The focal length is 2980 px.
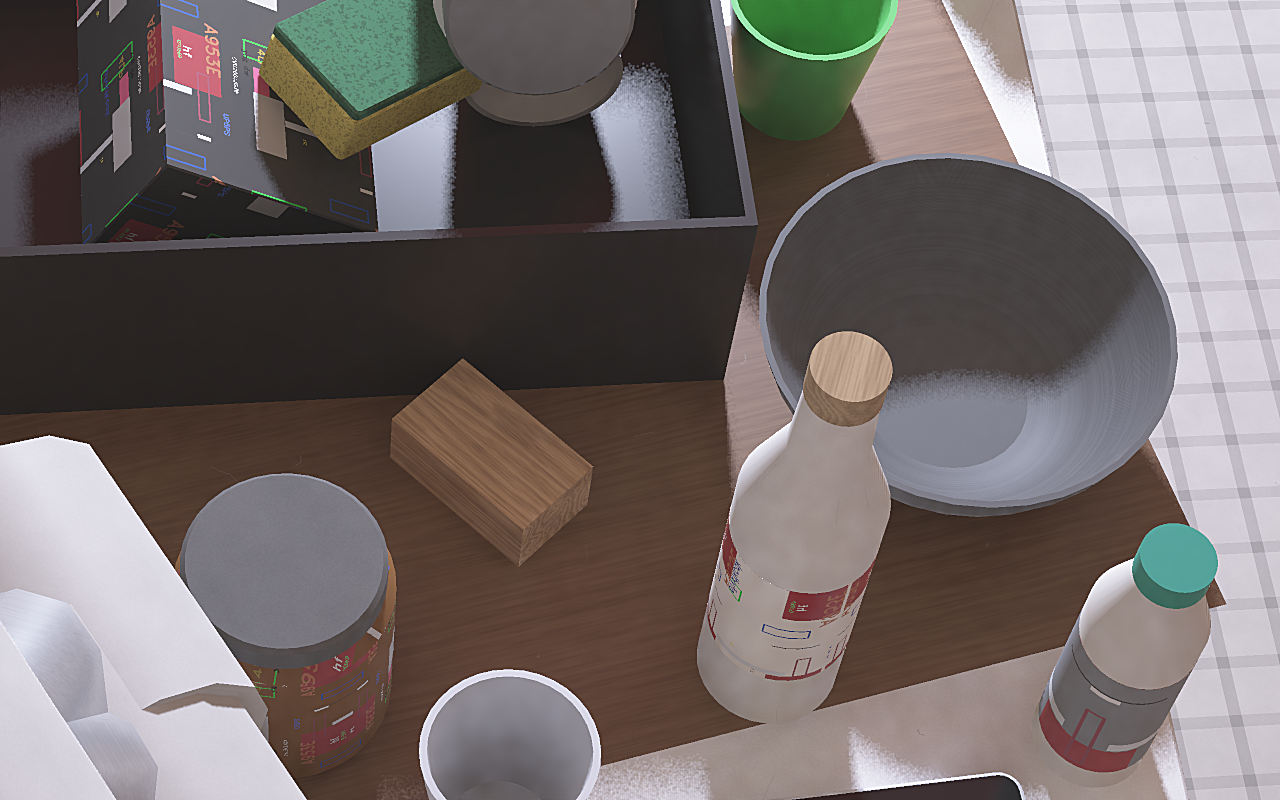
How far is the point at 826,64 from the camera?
4.409 feet

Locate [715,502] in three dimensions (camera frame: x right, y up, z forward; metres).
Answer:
(0.033, -0.045, 1.301)

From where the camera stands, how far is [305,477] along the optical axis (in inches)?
45.71

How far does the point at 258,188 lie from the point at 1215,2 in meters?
1.227

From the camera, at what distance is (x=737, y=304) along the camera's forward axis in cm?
128.4

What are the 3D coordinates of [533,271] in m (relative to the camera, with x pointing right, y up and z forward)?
(-0.044, 0.054, 1.244)

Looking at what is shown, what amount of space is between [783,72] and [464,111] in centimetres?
15.4

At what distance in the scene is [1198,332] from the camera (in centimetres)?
213.1

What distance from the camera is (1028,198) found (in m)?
1.341

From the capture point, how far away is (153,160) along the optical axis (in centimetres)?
123.5

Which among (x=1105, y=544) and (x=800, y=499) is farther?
(x=1105, y=544)

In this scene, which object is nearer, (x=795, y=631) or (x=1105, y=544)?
(x=795, y=631)

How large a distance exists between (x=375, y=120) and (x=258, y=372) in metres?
0.121

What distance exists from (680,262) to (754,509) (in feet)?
0.518

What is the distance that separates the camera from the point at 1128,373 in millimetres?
1316

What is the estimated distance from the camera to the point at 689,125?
1.366 meters

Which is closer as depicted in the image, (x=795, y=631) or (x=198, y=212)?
(x=795, y=631)
